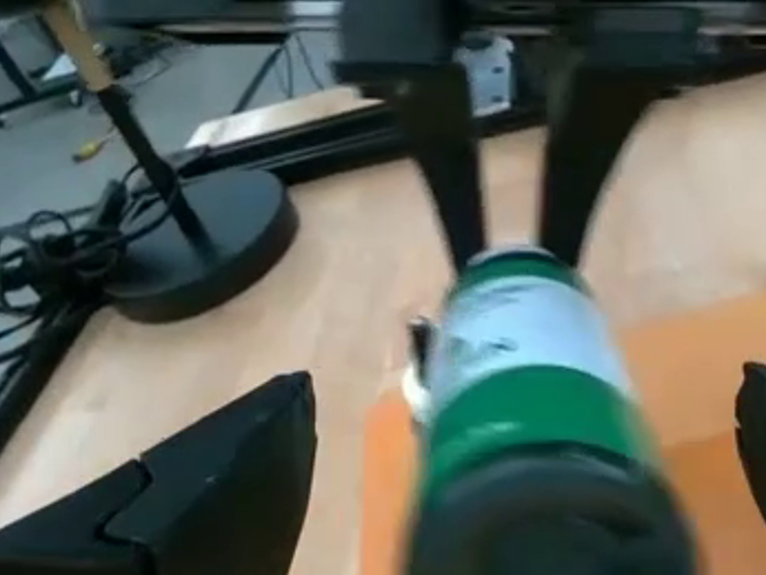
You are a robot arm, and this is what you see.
> How far is the green bottle at (x=549, y=538) from the end of the gripper fingers?
1.4 inches
